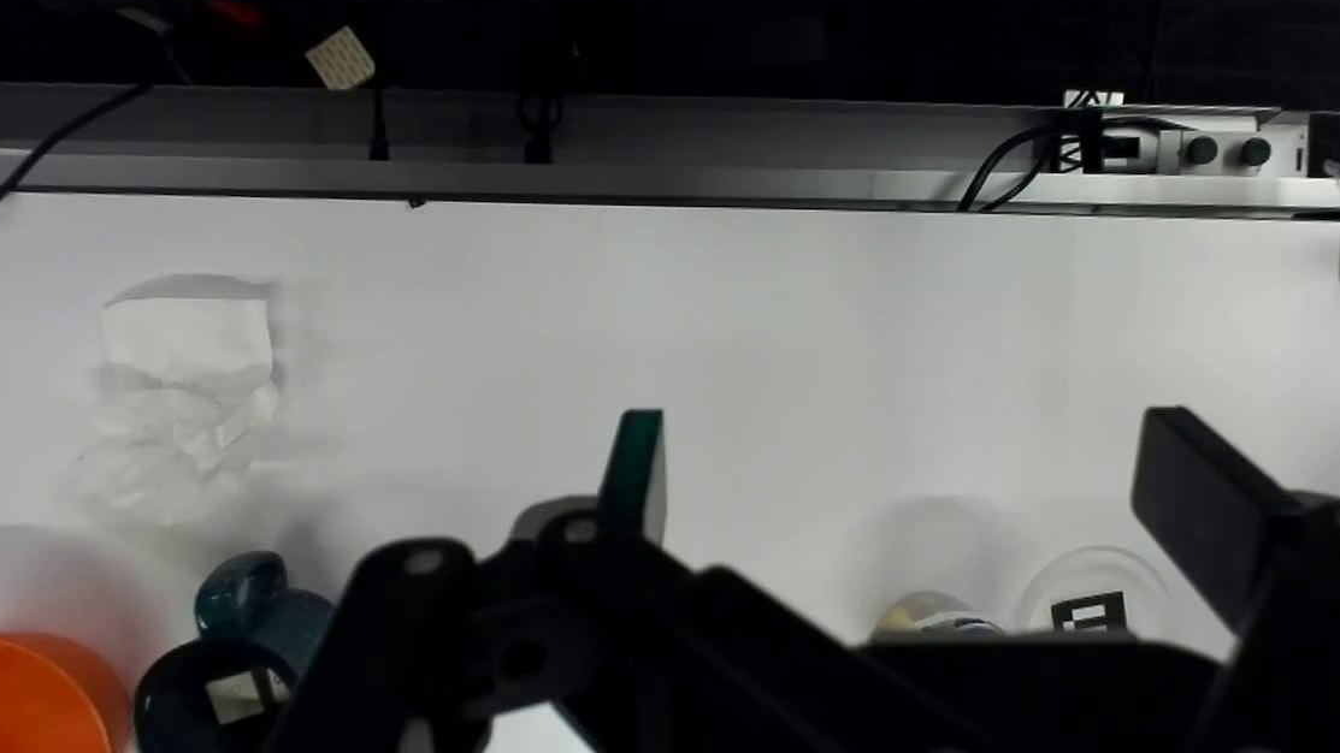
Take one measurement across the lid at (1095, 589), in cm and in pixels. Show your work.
Real span ≈ 10.4 cm
Opposite edges: (1027, 586), (1168, 593)
Apparent span = √((1168 - 1027)² + (593 - 586)²) = 141 px
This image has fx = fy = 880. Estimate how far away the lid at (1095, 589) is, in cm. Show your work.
Distance = focal length · real span / apparent span = 880 · 10.4 / 141 = 64.9 cm
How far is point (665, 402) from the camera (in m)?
0.616
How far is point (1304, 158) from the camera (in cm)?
79.8
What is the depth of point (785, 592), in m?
0.632
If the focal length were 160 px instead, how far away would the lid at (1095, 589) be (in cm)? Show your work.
Distance = focal length · real span / apparent span = 160 · 10.4 / 141 = 11.8 cm
